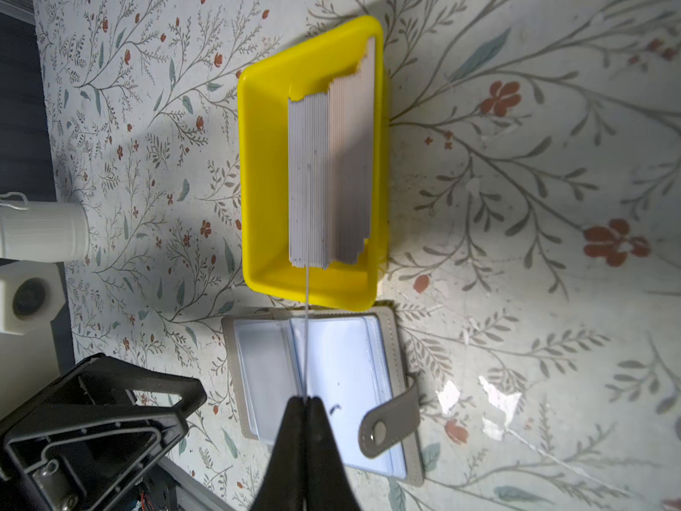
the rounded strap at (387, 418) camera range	14.9 centimetres
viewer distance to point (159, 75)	27.8 centimetres
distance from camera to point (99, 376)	16.8 centimetres
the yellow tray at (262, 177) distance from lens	18.7 centimetres
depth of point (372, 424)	14.3 centimetres
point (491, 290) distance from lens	15.7 centimetres
